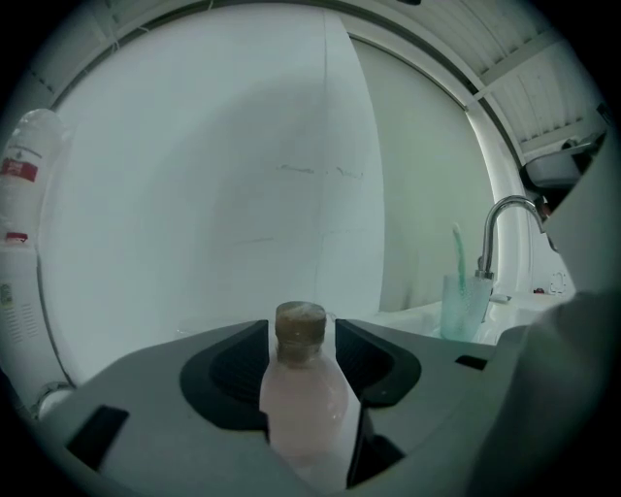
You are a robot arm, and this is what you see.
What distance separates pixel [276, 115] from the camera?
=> ~6.5 inches
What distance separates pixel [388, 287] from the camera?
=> ~14.3 inches
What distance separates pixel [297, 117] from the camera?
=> ~6.8 inches
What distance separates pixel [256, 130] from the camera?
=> ~6.3 inches
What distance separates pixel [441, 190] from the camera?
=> ~16.9 inches
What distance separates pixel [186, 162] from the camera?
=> ~5.6 inches
